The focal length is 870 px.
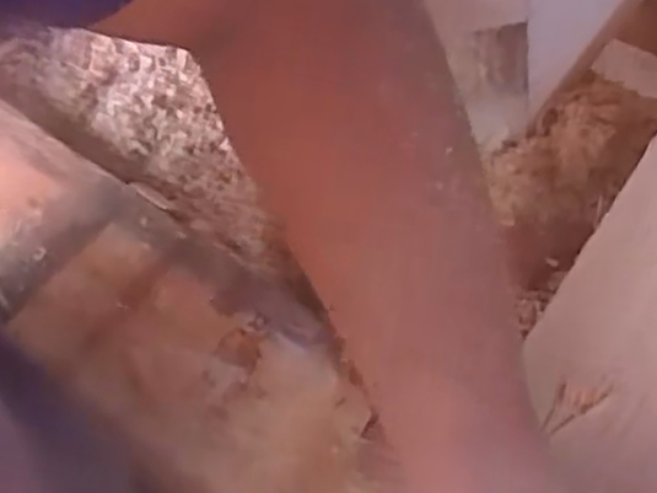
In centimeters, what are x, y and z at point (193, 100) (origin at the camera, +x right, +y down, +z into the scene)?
(-8.5, -9.3, 58.1)

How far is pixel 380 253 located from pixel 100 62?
394mm

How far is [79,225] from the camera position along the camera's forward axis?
51.6 centimetres

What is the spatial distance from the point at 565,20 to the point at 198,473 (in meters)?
0.327

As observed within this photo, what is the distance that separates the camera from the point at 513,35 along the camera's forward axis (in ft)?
1.509

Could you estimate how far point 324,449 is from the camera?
419 mm

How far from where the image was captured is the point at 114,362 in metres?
0.462

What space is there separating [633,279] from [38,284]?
32.0cm

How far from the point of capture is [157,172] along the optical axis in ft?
1.777

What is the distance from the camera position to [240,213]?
1.715ft

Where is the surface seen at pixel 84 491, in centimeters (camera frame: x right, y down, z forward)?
(-11.0, 11.2, 40.4)

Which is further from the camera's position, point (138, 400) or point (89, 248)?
point (89, 248)

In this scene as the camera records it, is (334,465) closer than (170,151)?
Yes

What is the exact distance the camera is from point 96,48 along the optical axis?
24.76 inches

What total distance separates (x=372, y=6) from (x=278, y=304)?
0.217 metres

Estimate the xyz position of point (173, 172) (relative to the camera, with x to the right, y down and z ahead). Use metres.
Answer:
(-0.091, -0.043, 0.542)

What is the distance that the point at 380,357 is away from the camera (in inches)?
11.32

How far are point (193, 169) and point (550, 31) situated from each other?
0.227 metres

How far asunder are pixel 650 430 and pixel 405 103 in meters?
0.160

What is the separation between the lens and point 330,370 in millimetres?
440

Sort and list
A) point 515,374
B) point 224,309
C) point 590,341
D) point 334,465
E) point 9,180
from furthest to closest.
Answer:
point 9,180, point 224,309, point 334,465, point 590,341, point 515,374

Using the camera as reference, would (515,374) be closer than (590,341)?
Yes

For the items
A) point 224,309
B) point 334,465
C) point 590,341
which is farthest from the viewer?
point 224,309
